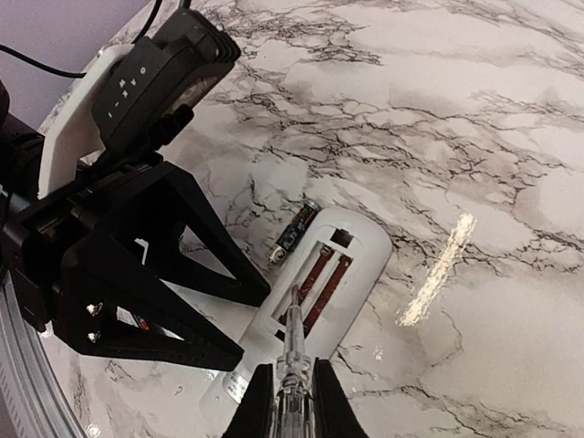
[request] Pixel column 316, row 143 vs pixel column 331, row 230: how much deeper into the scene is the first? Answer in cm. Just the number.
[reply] 4.5
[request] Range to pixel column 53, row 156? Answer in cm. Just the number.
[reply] 9.3
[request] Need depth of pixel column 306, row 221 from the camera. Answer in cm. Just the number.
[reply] 18.4
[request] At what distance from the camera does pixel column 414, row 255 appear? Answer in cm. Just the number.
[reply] 15.6
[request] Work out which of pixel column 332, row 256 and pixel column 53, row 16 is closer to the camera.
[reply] pixel column 332, row 256
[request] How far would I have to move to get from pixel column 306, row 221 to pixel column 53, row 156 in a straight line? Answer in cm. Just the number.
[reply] 13.6
